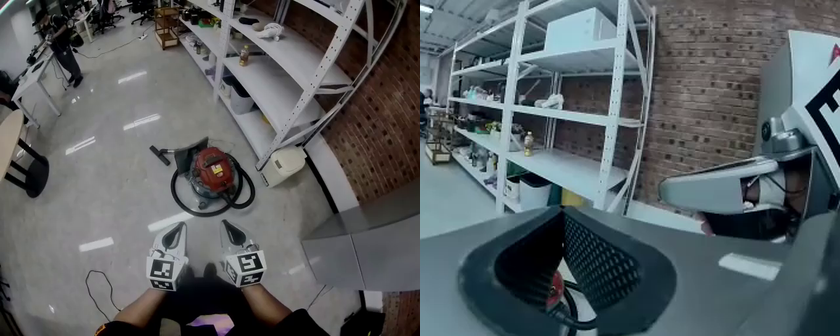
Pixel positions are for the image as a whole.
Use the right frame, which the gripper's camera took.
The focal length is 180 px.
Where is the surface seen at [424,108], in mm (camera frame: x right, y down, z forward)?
(-4148, -983, 1928)

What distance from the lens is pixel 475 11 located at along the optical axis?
1.600 m

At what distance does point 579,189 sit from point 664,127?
2.731 ft

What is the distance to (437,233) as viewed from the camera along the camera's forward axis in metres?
0.824

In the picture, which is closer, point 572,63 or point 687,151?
point 572,63

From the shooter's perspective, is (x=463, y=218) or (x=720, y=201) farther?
(x=463, y=218)

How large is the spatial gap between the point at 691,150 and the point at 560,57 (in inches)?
46.33

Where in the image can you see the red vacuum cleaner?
[556, 285]

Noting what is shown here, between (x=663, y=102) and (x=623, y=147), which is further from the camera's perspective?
(x=623, y=147)

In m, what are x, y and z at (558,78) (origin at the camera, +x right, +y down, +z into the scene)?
(-0.707, -0.920, 1.593)

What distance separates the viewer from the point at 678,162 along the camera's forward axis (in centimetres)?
148.0

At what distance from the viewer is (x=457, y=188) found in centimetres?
137.5

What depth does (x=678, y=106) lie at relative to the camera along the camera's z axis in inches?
54.74

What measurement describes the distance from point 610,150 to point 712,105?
897 mm

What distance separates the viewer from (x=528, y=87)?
5.779ft

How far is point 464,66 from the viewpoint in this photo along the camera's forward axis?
1795 mm

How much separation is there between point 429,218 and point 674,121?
83.50 inches

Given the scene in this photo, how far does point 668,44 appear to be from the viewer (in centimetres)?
129.1
